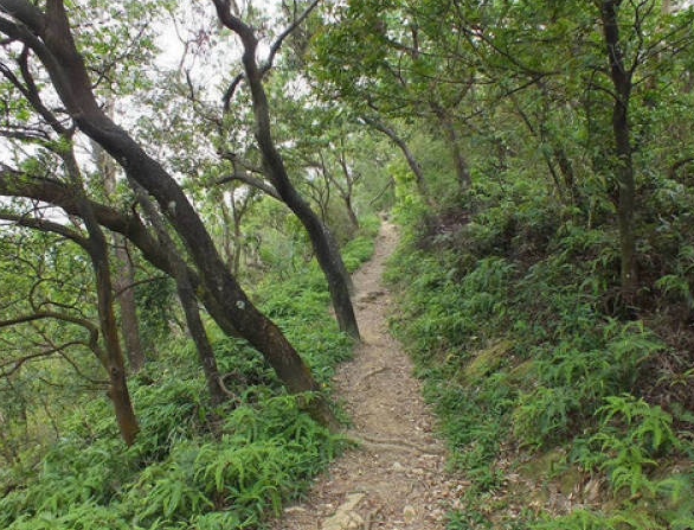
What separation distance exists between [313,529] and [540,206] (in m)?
6.59

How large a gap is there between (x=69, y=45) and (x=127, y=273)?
533cm

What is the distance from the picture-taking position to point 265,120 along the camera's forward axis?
22.6 ft

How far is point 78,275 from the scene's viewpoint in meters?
5.86

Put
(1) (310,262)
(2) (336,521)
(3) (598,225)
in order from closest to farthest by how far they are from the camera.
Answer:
(2) (336,521)
(3) (598,225)
(1) (310,262)

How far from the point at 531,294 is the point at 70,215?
6.47m

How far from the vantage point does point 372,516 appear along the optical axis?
13.2ft

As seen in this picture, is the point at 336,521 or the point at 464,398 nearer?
the point at 336,521

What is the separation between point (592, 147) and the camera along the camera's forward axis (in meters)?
5.17

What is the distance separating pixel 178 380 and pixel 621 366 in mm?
5947

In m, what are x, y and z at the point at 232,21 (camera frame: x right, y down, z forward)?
(-1.73, -3.64, 6.10)

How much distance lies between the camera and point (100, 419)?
22.1ft

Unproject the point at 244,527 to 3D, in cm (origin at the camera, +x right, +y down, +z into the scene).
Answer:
(-92, 233, 374)

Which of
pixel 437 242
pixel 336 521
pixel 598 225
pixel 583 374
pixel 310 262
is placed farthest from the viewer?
pixel 310 262

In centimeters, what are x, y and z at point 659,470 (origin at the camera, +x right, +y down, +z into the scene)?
(246, 162, 346)

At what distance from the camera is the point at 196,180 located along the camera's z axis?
7444 millimetres

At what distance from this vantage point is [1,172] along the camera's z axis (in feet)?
13.2

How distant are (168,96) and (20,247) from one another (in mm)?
4506

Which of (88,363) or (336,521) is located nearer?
(336,521)

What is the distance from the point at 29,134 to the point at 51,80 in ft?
2.29

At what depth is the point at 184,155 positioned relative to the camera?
761cm

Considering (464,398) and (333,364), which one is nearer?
(464,398)

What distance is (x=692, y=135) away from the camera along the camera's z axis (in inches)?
210
